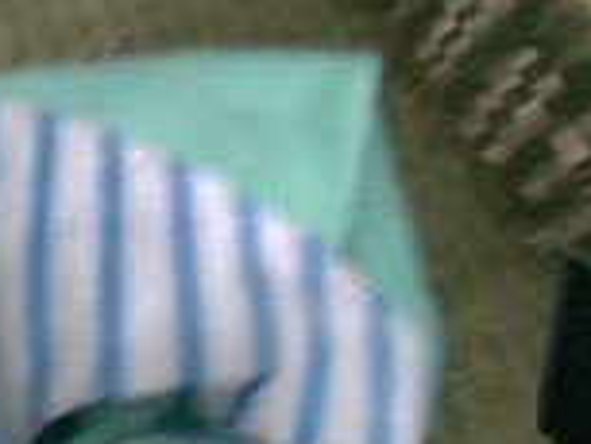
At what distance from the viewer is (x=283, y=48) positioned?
235 millimetres

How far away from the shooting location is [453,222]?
229 mm

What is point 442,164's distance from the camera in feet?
0.77

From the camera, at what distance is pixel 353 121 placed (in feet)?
0.74

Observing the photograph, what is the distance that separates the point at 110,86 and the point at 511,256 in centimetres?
11.3

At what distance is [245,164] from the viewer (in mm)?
216

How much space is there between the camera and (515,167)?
0.22 metres

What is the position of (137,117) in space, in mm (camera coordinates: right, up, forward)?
(-41, 27, 214)

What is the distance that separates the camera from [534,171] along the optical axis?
213 mm

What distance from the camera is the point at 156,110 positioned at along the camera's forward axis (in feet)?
0.71

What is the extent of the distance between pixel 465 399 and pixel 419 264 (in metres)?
0.04

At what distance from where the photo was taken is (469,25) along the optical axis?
20.8cm

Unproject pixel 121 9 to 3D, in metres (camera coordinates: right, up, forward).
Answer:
(-0.048, 0.059, 0.229)

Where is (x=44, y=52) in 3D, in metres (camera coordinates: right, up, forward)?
(-0.068, 0.046, 0.220)
